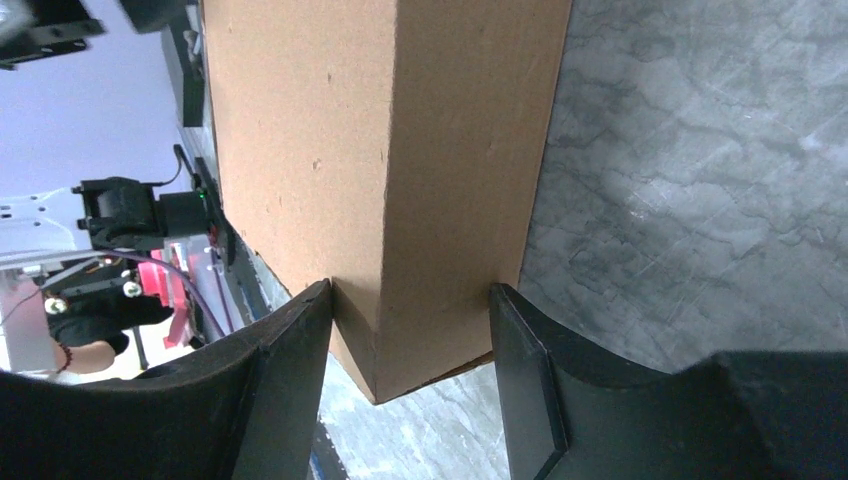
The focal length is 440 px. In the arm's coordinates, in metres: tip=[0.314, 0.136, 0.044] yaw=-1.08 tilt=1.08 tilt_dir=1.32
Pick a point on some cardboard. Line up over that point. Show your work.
Cardboard: at (384, 97)
Where the gripper would land: (493, 272)
Gap right in the picture: about 0.026 m (measured parallel to the ground, though from here the point appears left of the landing spot)
Gap up in the picture: about 0.062 m
Picture right, in the arm's axes = (cos(yaw), sin(yaw)) = (cos(-1.08), sin(-1.08)) = (0.471, -0.882)
Picture up, in the arm's axes = (-sin(yaw), cos(yaw)) = (0.882, 0.471)
Move = gap right * picture right + gap up * picture up = 0.026 * (0.471, -0.882) + 0.062 * (0.882, 0.471) = (0.067, 0.006) m
New position = tip + move = (0.314, 0.136) + (0.067, 0.006) = (0.381, 0.142) m
Length of the move = sqrt(0.067^2 + 0.006^2) = 0.067 m
Lined up before the move (within 0.02 m)? 0.067 >= 0.02, so no
